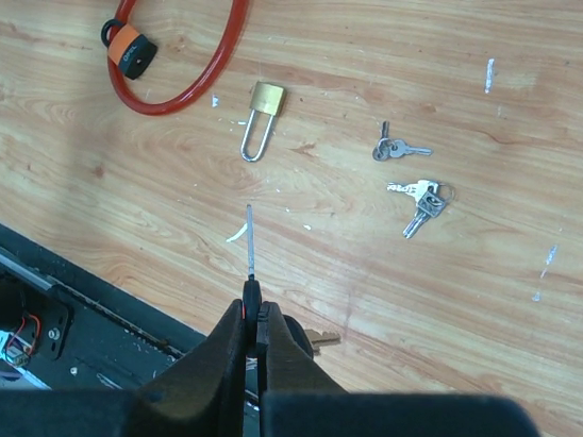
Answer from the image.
For a two-finger grasp, how wide is the orange-and-black padlock at [131, 48]? (in cm)
4.3cm
Kindly provide the distance between the key at [400, 149] and the small brass padlock at [268, 95]. (in cm)
13.3cm
How far away does the orange-and-black padlock at [131, 48] sit from the point where this was shot? (in cm)
48.6cm
i need the depth for the small brass padlock at [268, 95]
(in cm)
42.1cm
From the camera, how far is the key at [400, 149]? (in cm)
37.5cm
